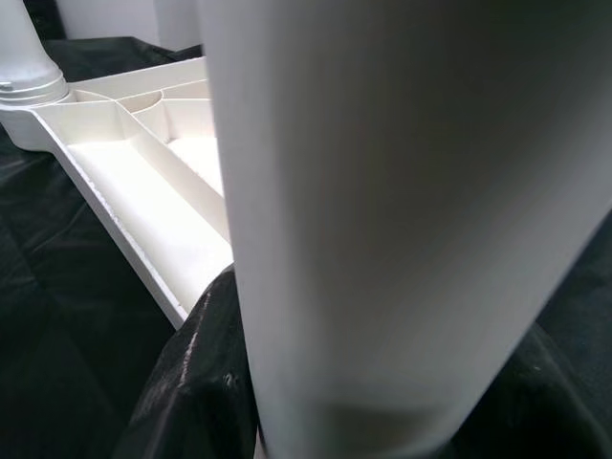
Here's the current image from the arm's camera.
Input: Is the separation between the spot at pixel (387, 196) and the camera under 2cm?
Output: No
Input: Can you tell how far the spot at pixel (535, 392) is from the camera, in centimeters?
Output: 5.7cm
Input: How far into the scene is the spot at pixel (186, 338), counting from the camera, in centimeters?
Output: 6.3cm
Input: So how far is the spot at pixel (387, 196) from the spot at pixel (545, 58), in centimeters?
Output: 2.3cm
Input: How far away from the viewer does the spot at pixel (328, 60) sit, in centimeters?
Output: 4.4cm
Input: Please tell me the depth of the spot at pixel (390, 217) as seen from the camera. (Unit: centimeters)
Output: 5.1cm
